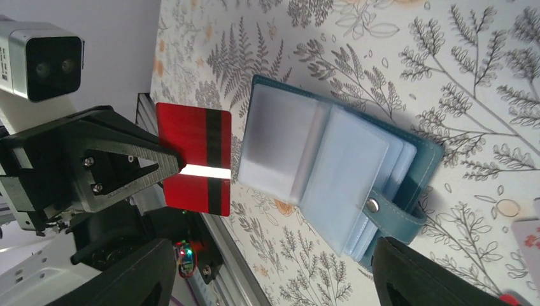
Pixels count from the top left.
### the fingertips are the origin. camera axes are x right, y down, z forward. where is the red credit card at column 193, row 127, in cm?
(-5.4, -5.3, 9.0)

